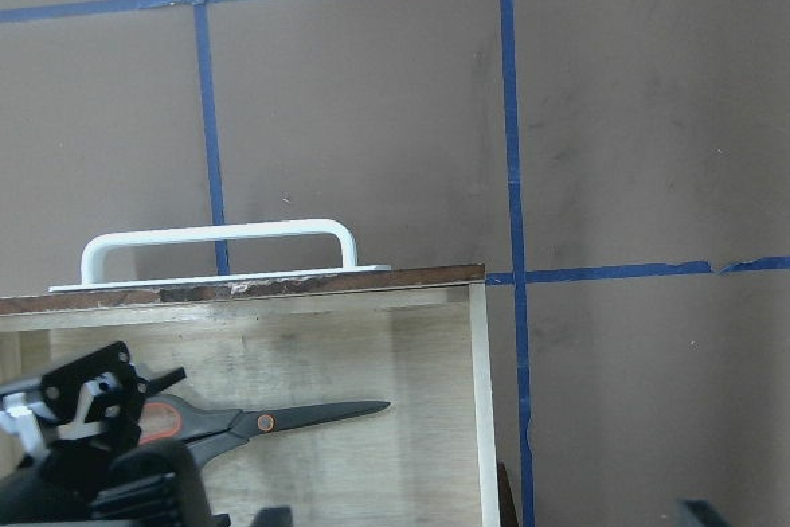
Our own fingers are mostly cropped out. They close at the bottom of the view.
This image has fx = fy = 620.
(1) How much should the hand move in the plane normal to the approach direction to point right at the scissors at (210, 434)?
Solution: 15.8cm to the left; 6.0cm down.
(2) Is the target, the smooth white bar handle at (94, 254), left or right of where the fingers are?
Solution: Left.
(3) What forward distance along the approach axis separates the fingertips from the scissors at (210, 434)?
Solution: 24.2cm.
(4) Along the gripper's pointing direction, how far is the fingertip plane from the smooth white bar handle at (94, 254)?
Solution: 22.9cm.
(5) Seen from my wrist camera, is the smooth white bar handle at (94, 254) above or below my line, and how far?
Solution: 5.8cm up.
